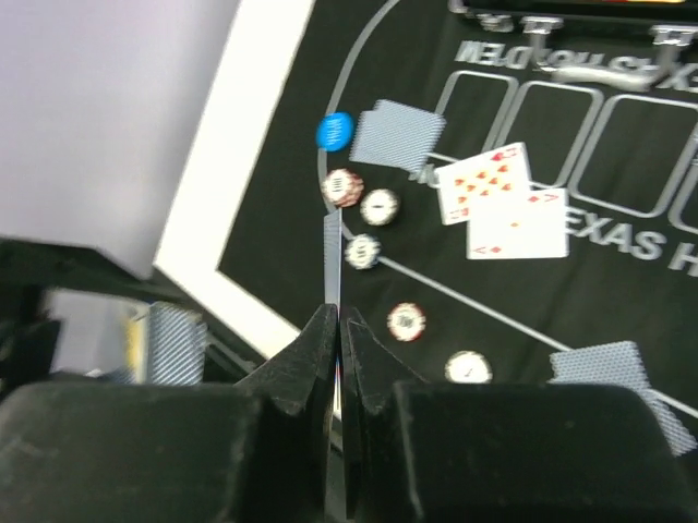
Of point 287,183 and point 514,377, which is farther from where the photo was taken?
point 287,183

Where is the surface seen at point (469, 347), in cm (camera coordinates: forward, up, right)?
(41.5, -8.4, 11.9)

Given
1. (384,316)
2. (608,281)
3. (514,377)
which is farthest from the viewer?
(384,316)

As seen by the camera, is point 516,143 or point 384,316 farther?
point 384,316

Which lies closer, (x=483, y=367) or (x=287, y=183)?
(x=483, y=367)

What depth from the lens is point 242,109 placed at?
0.662 metres

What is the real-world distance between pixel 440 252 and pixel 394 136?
148 millimetres

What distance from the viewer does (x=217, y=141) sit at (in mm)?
691

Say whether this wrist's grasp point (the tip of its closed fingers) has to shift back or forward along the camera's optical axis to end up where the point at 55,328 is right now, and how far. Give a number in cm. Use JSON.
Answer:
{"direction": "forward", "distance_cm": 15.0}

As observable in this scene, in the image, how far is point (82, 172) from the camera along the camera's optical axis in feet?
2.186

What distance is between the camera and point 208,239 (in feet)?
2.219

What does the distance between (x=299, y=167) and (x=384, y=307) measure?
0.229 m

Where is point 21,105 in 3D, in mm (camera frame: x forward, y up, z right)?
(579, 212, -444)

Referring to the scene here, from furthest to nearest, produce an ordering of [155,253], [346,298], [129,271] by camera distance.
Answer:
[155,253] → [346,298] → [129,271]

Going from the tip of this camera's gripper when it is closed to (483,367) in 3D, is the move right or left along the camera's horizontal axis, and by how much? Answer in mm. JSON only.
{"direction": "right", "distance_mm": 131}

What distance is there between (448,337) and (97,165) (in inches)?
23.71

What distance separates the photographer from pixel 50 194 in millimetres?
645

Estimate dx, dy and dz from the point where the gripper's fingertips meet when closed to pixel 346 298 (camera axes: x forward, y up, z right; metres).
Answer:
(0.359, -0.026, 0.003)

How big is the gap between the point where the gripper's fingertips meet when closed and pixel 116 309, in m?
0.228

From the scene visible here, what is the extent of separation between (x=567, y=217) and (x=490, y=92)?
0.152 m

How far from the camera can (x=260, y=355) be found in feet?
1.917

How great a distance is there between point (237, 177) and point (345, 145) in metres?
0.204

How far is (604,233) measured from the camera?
35.8cm

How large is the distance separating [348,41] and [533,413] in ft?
1.952

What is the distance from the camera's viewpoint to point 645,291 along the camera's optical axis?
0.337 metres

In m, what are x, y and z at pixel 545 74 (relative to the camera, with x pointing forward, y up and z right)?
(0.401, 0.175, 0.188)

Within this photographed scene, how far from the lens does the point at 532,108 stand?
405 mm
